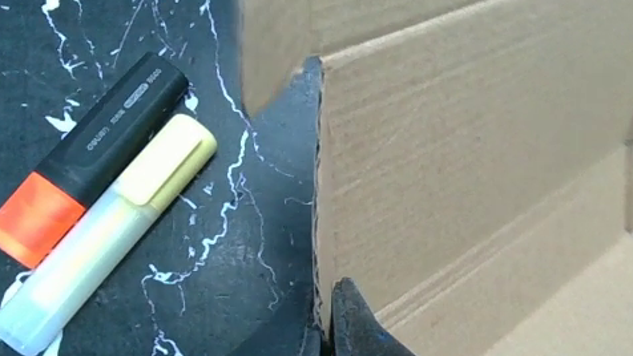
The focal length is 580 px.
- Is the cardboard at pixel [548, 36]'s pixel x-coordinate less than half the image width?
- no
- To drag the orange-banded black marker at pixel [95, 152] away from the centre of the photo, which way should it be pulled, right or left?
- left
